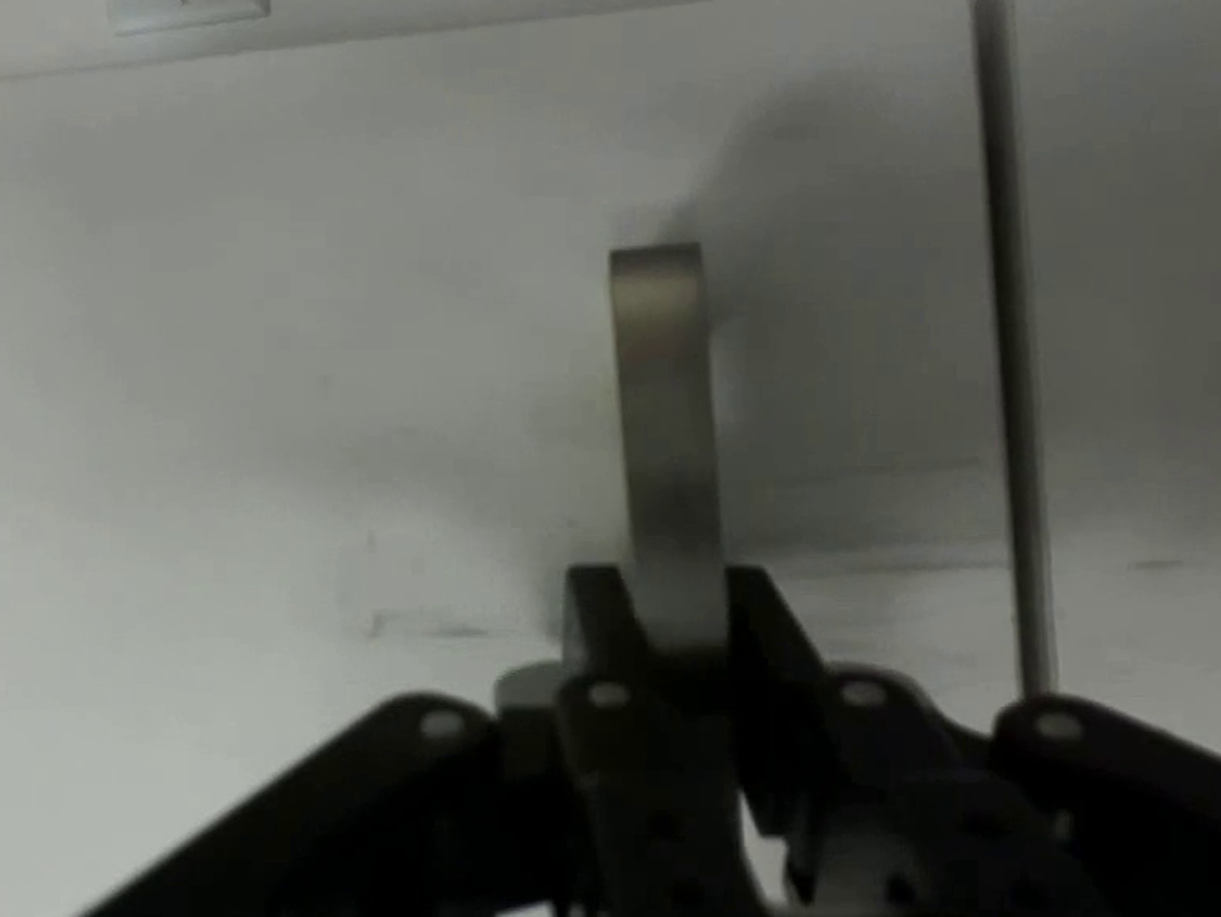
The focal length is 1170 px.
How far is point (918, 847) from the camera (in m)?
0.10
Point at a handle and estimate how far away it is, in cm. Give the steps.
Pixel: (670, 428)
Edge pixels: (656, 247), (681, 648)
Apparent size = √((681 − 656)² + (648 − 247)²) = 402 px
True size ≈ 5.1 cm
Depth = focal length × true size / apparent size = 1170 × 5.1 / 402 = 14.8 cm
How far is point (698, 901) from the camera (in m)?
0.09
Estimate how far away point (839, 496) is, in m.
0.18
